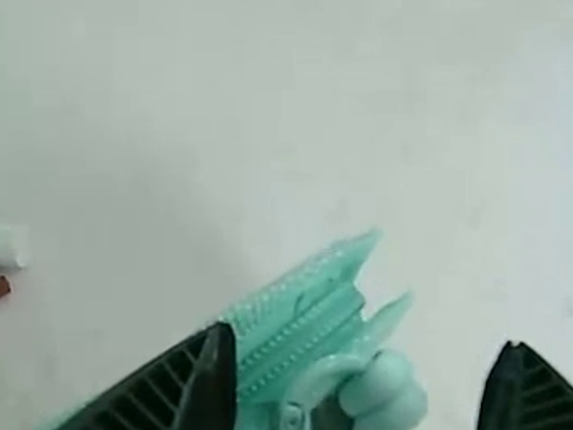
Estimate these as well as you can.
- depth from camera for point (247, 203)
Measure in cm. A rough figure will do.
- About 33 cm.
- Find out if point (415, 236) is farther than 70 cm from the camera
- Nope.
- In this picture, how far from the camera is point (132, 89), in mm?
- About 343 mm.
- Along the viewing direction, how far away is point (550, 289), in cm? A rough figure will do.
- About 32 cm.
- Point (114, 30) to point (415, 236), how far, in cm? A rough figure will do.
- About 17 cm.
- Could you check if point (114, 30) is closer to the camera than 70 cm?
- Yep.
